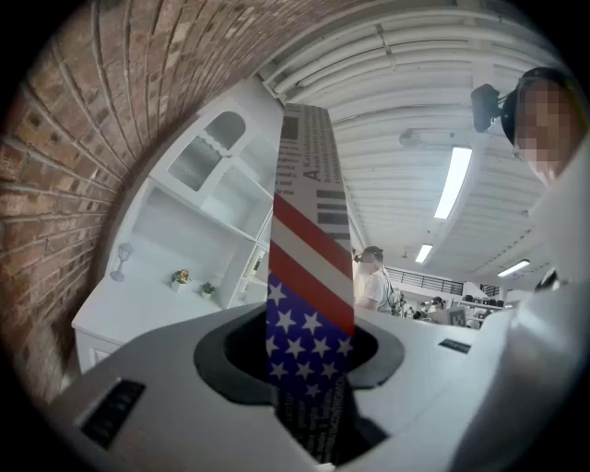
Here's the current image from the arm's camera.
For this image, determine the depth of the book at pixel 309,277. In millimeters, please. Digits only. 68
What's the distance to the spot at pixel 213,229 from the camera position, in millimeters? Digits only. 928
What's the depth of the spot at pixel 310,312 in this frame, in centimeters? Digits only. 6.3
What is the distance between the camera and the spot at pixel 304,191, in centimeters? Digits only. 8.6
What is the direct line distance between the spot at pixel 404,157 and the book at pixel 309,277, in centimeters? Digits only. 221.0
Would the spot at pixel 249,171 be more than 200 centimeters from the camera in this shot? No
